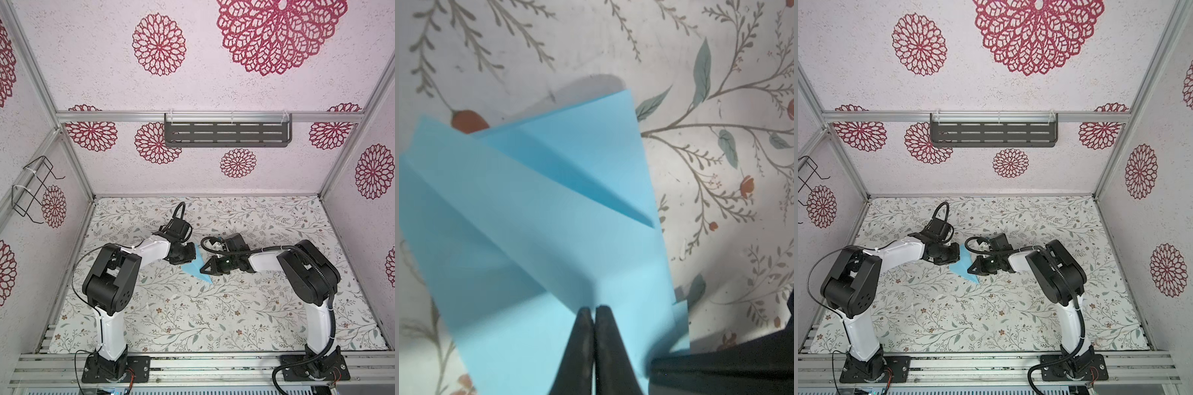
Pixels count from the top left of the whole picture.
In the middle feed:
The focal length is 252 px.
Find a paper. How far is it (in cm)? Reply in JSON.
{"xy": [531, 207], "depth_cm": 9.4}
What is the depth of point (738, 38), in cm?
12.7
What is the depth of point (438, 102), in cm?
8.3
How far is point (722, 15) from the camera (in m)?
0.122
